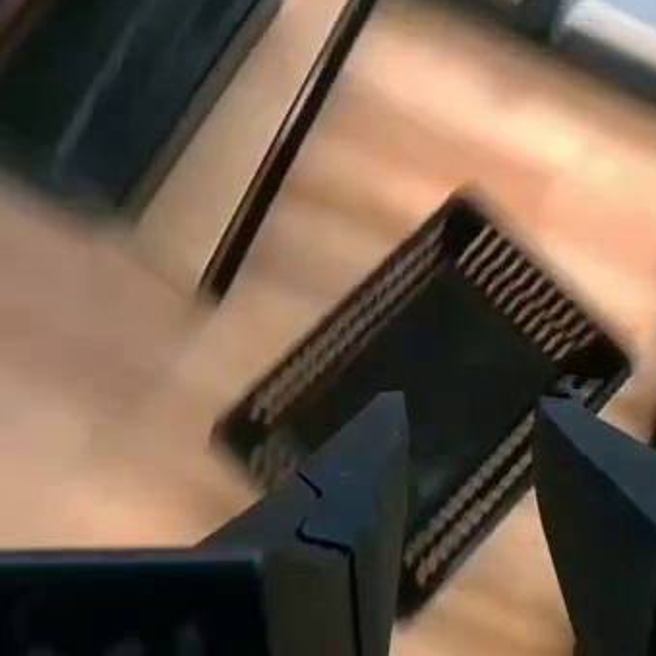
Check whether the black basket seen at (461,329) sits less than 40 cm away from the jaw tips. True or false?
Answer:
true
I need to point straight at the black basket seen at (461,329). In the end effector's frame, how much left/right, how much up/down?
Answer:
right by 1.5 cm, down by 7.3 cm
